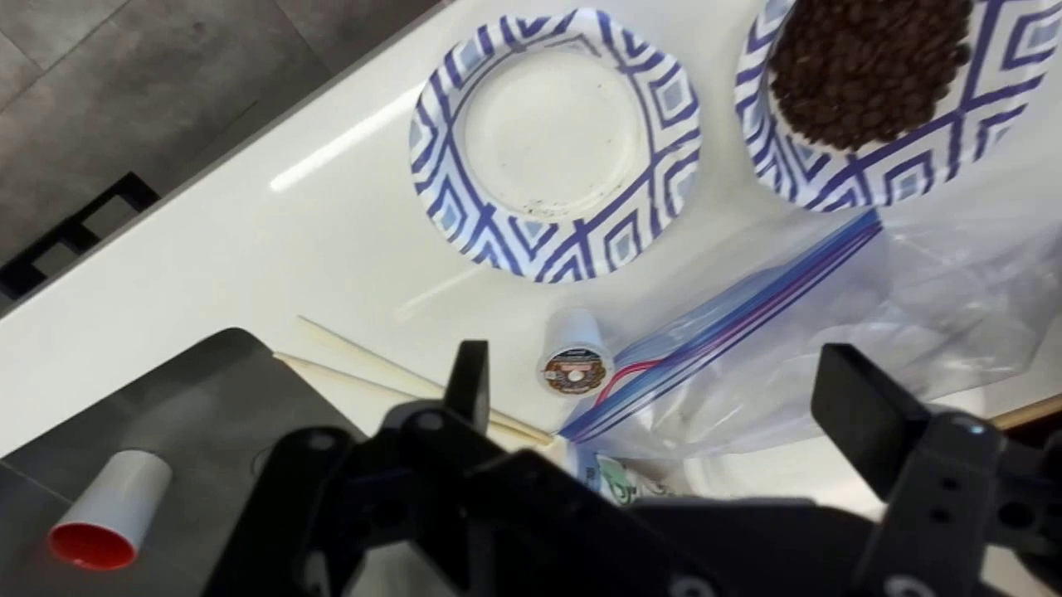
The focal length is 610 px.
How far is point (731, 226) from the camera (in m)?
0.382
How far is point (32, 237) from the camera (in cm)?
132.6
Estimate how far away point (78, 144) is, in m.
1.208
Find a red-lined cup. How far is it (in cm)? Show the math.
Pixel: (113, 506)
Edge pixels: (86, 489), (145, 538)
Span in the image = √((145 − 86)² + (538 − 489)²) = 77 px
Actual span ≈ 9.0 cm
Depth = focal length × actual span / span in the image = 610 × 9.0 / 77 = 71.3 cm
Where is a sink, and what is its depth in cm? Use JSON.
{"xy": [225, 402], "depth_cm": 71.1}
